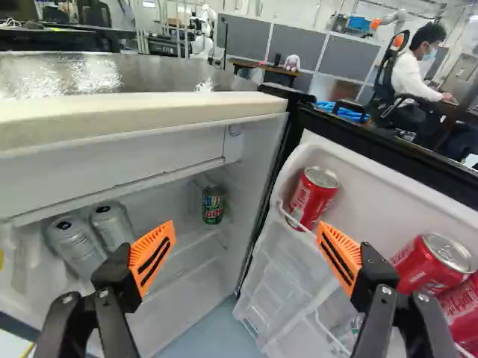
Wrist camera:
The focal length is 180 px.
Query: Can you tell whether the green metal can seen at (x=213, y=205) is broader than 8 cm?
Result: no
